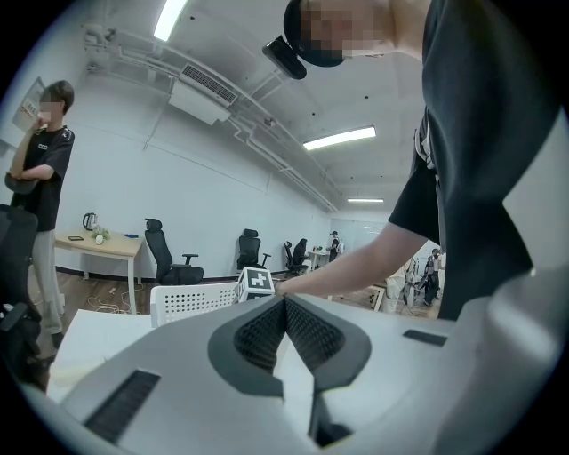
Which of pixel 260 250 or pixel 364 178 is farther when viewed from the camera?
pixel 364 178

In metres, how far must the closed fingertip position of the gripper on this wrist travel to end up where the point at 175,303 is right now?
0.411

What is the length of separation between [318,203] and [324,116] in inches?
133.89

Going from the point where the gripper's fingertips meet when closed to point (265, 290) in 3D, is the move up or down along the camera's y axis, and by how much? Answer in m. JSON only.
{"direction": "down", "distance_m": 0.070}

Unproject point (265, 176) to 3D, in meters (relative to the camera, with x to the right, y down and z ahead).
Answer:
(-0.466, -1.291, 3.187)

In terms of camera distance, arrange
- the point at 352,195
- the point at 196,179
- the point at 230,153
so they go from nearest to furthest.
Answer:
the point at 196,179
the point at 230,153
the point at 352,195

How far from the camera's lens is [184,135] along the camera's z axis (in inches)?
67.63

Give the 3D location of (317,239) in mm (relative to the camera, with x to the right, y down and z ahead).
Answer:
(1416, 464, 5577)

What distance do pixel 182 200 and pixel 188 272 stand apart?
120.5cm

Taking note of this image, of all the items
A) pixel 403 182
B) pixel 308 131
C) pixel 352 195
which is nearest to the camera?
pixel 308 131

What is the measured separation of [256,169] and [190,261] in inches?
94.40

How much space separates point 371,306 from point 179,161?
4.621 meters

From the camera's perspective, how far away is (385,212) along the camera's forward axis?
14.963 feet

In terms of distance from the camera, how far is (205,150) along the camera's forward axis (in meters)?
2.062

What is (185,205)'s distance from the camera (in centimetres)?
196.3

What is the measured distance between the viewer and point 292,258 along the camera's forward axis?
3714 mm

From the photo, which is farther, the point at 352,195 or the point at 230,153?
the point at 352,195

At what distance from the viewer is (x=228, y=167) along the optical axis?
8.043 ft

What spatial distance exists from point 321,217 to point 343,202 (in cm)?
135.8

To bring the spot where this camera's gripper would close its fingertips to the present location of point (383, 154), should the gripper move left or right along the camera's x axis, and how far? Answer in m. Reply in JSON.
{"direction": "right", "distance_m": 2.626}

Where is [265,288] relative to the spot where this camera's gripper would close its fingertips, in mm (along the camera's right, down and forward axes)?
(-46, 68, 149)

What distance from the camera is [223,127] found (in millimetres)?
2208

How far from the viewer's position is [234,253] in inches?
109.61

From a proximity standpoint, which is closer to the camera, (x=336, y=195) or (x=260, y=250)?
(x=260, y=250)

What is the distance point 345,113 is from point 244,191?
103.38 inches

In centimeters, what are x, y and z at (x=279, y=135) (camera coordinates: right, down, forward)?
(-10.4, -209.6, 267.9)

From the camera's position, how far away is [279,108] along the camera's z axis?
7.284ft
